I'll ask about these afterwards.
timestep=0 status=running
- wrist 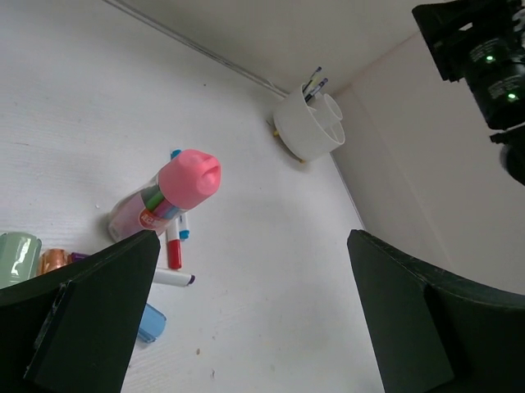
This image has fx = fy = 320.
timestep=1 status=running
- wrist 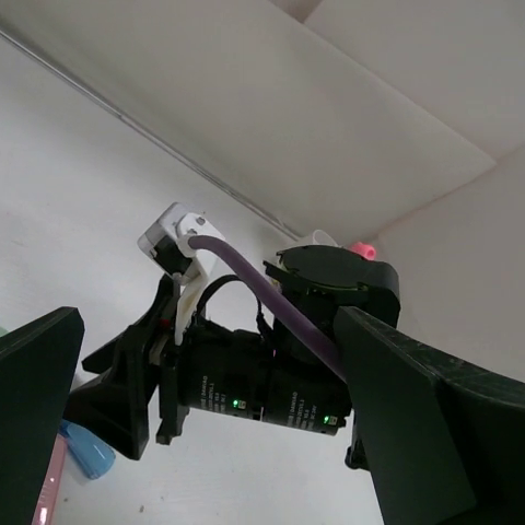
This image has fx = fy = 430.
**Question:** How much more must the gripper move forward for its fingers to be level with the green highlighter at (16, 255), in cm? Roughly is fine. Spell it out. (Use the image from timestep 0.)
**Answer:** three centimetres

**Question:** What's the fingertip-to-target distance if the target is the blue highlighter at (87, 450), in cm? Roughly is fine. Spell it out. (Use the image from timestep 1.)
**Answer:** twenty-three centimetres

